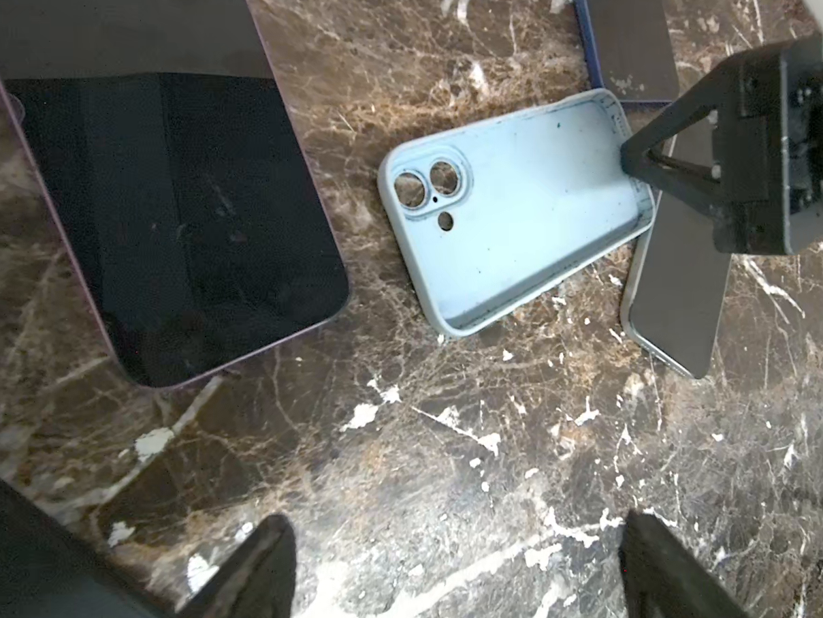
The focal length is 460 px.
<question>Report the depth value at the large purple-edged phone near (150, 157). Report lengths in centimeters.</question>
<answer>About 13.6 centimeters</answer>
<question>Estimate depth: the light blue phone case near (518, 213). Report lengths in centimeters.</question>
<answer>About 21.2 centimeters</answer>
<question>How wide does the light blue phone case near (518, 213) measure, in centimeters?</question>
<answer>About 7.7 centimeters</answer>
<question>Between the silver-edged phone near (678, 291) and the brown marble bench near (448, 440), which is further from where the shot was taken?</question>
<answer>The silver-edged phone</answer>
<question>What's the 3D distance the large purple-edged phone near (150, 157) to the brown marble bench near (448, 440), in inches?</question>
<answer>About 5.3 inches</answer>
